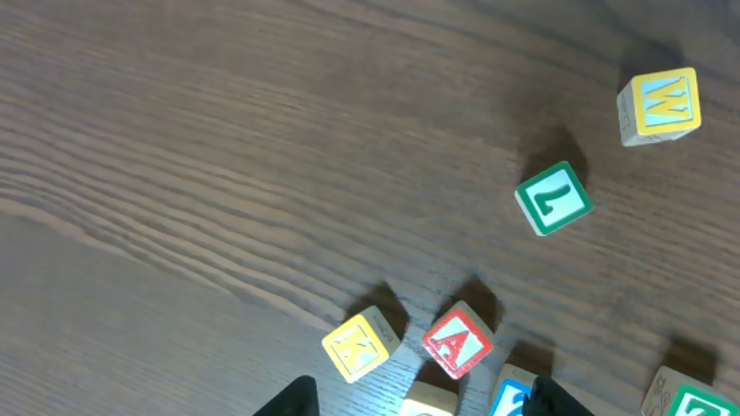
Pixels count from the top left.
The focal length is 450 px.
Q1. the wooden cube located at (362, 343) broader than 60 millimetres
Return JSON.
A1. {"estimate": false}

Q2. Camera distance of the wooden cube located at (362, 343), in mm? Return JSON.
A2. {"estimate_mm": 249}

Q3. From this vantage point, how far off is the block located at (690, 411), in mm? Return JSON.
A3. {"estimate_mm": 221}

